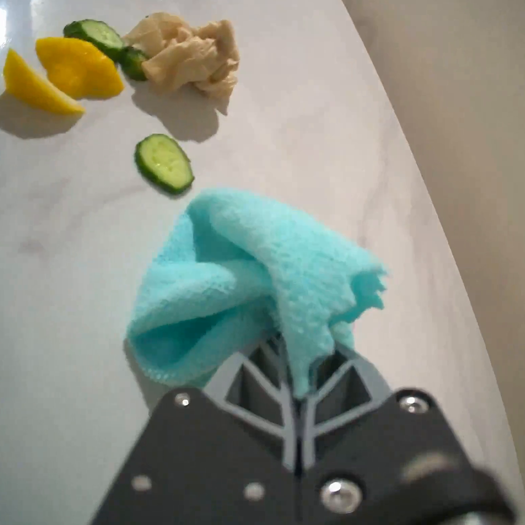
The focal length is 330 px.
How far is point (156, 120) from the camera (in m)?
0.162
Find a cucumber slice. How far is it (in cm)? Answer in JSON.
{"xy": [164, 165], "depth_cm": 15.3}
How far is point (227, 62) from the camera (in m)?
0.182
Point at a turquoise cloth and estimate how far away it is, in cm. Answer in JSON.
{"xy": [250, 275], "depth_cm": 10.6}
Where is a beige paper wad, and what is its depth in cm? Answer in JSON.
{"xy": [194, 57], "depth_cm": 16.1}
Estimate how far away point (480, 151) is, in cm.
83.6
